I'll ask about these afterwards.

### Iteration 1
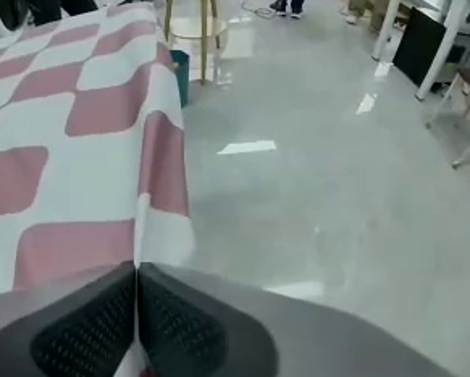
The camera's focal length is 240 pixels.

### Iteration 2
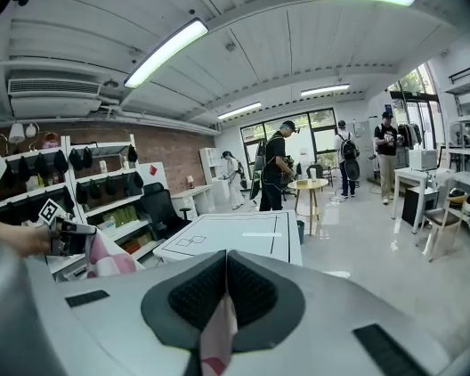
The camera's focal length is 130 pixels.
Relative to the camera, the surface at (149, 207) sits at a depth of 2.09 m.
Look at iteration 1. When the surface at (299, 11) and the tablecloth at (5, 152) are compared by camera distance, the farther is the surface at (299, 11).
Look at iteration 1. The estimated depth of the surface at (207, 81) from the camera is 1.75 m.
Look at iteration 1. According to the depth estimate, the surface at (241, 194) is 1.28 m from the camera.
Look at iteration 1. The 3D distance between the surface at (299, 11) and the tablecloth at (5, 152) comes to 3.39 m.
